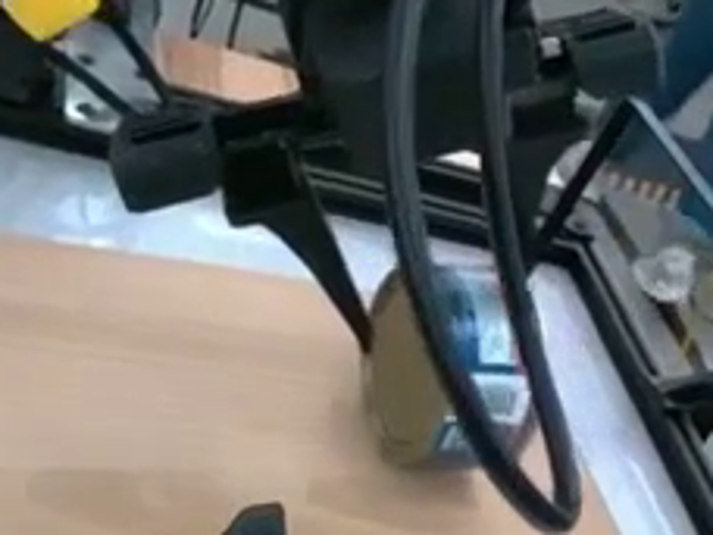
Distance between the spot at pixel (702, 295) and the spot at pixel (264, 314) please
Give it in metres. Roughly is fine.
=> That's roughly 2.40 m.
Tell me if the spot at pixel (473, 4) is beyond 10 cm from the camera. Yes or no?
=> yes
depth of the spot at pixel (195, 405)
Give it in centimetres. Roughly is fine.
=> That's 42 cm.
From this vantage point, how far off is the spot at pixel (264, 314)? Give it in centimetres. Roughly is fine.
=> Approximately 48 cm.
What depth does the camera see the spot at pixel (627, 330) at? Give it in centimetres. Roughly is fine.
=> The depth is 64 cm.
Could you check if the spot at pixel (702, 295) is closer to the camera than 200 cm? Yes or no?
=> no
